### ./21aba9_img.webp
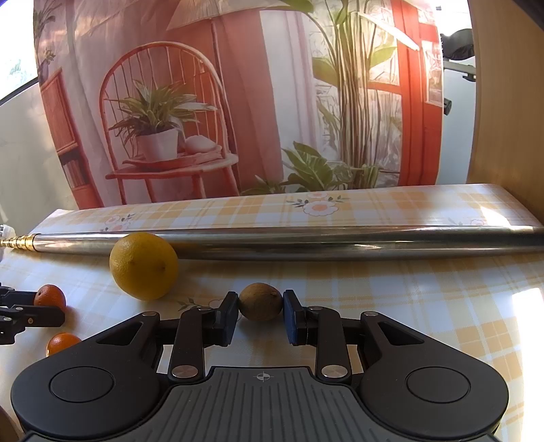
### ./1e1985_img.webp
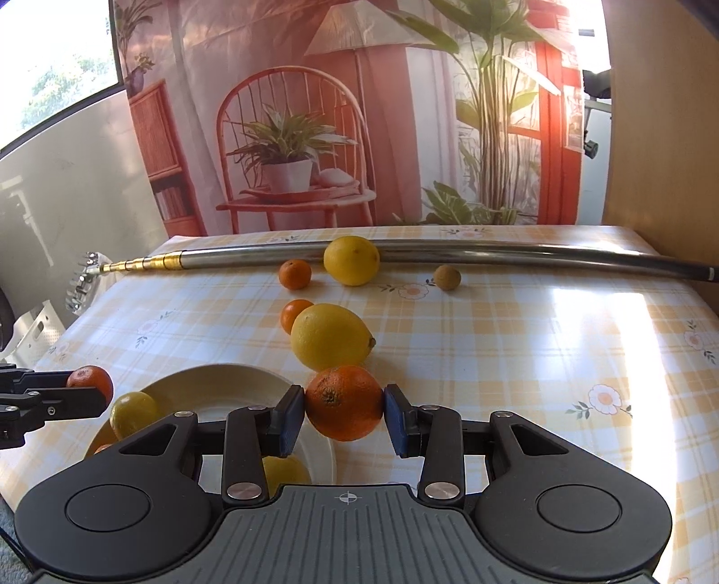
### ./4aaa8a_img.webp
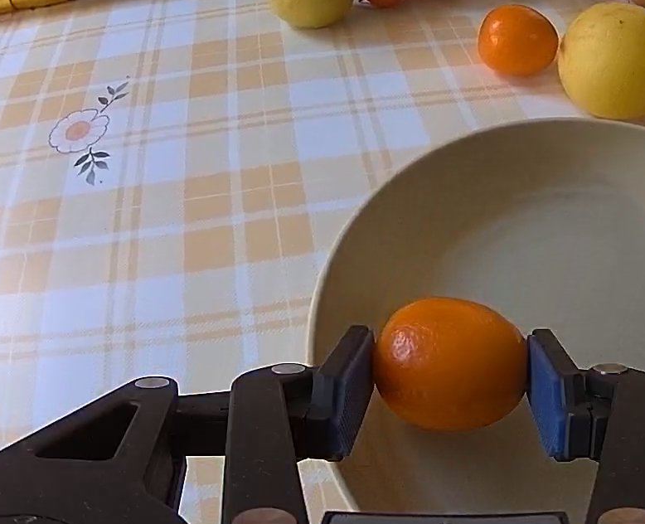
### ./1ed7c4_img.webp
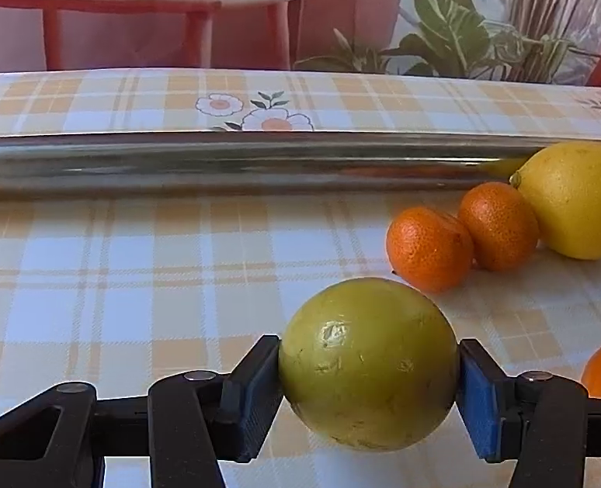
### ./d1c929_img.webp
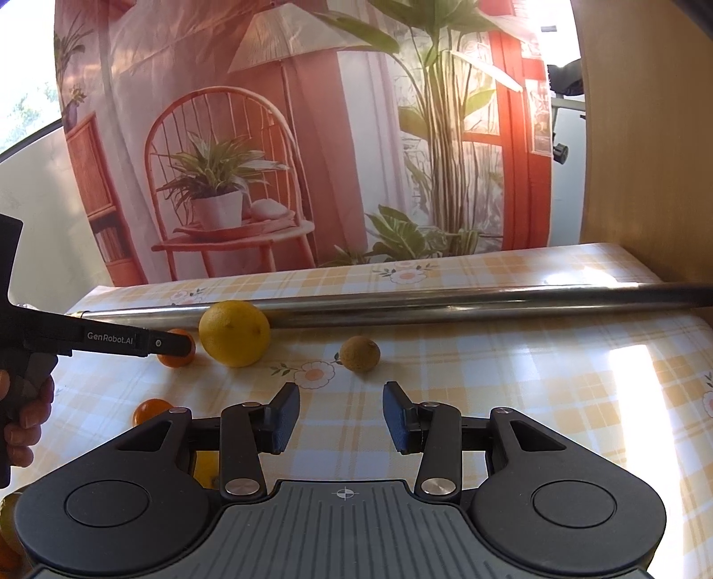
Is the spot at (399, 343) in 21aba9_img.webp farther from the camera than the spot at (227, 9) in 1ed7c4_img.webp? No.
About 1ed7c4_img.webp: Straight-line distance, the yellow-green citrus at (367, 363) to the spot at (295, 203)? 146 millimetres.
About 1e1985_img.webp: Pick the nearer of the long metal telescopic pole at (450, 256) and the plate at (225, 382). The plate.
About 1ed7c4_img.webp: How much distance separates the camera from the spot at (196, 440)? 83 millimetres.
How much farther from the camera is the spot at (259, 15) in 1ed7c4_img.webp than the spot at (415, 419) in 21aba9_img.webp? 596 millimetres.
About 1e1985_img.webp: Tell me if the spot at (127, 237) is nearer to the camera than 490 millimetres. No.
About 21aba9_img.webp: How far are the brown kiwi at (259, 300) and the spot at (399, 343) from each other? 80 millimetres.
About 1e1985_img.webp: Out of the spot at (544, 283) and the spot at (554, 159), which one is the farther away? The spot at (554, 159).
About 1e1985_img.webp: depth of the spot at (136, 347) 342 millimetres.
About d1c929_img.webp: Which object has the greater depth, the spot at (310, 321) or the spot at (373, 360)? The spot at (310, 321).
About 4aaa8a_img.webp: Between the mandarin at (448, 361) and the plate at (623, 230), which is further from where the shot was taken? The plate.
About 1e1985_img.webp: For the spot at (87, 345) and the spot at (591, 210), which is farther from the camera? The spot at (591, 210).
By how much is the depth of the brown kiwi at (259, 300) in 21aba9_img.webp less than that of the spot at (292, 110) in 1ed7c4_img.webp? 194 millimetres.
